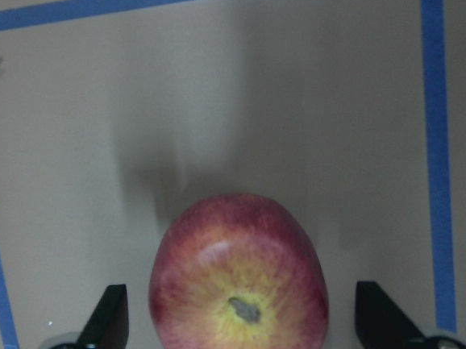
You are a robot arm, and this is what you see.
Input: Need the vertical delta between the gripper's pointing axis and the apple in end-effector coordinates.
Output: 0.016 metres up.
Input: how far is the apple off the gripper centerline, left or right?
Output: 0.003 metres left.
